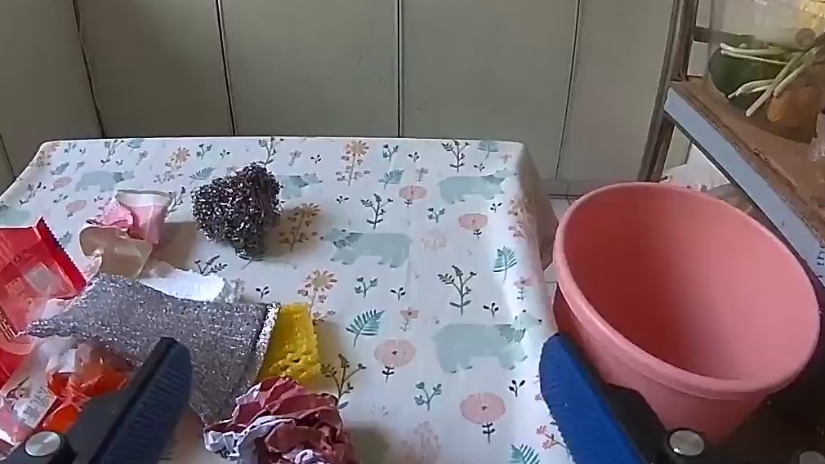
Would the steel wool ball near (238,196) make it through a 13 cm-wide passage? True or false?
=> true
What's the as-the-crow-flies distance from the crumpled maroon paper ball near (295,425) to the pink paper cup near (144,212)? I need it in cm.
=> 24.7 cm
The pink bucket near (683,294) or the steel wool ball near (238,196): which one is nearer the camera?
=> the steel wool ball
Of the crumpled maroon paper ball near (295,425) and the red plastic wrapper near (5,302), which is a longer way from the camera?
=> the red plastic wrapper
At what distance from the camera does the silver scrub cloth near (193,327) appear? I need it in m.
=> 0.255 m
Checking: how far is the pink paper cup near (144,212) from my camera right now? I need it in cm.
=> 35.7 cm
